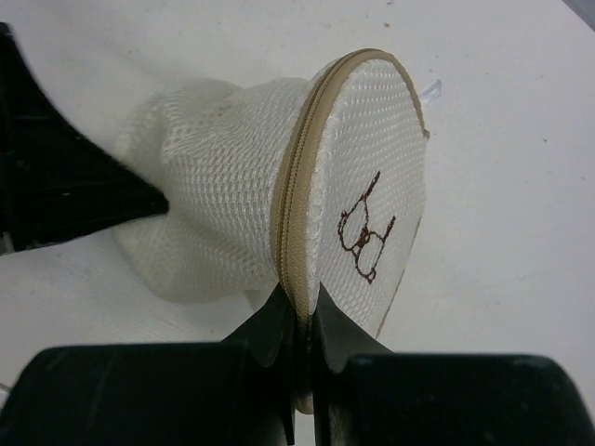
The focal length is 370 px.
Straight-line distance, the point at (479, 203) to the lid at pixel (372, 167): 31 centimeters.
The estimated depth of the lid at pixel (372, 167) from the camera is 17 centimeters.
In this image, the depth of the tan zip at pixel (296, 186) is roughly 11 centimeters.
Measured from the camera, the farther of the point at (350, 230) and the point at (194, 30) is the point at (194, 30).
Comparing how far the point at (105, 167) and the point at (25, 67) are from the camera, the farther is the point at (105, 167).
